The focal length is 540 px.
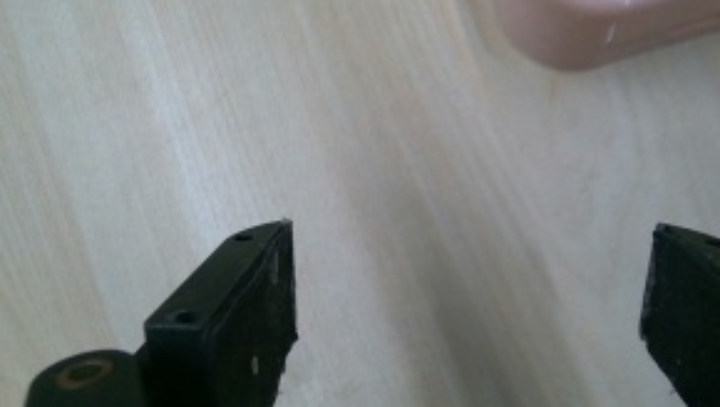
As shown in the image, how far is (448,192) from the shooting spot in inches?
5.69

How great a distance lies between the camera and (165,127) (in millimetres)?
158

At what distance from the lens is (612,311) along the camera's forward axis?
136mm

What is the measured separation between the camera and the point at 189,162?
156 mm

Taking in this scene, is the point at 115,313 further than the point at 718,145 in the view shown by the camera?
Yes

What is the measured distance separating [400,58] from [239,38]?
4.6cm

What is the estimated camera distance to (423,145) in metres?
0.15

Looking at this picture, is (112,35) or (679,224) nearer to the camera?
(679,224)

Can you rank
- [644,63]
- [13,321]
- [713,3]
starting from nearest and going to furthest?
[713,3] → [644,63] → [13,321]

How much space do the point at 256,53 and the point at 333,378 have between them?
0.09m

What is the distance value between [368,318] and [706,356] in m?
0.09

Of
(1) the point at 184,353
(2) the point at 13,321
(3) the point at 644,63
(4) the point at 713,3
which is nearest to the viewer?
(1) the point at 184,353

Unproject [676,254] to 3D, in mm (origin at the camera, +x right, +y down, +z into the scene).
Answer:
(49, 8, 79)

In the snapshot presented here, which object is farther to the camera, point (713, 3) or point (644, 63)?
point (644, 63)

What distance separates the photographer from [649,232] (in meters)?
0.14

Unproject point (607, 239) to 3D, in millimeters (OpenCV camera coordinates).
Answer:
(66, 10, 137)

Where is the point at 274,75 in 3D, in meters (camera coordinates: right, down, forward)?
(-0.023, -0.036, 0.154)

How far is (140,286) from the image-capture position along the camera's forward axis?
156 millimetres

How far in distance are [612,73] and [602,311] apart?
0.06m

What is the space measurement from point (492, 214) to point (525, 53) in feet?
0.15

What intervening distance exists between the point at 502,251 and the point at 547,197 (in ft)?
0.06

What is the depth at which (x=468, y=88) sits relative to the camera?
0.478ft

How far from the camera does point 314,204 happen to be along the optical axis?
0.15 meters
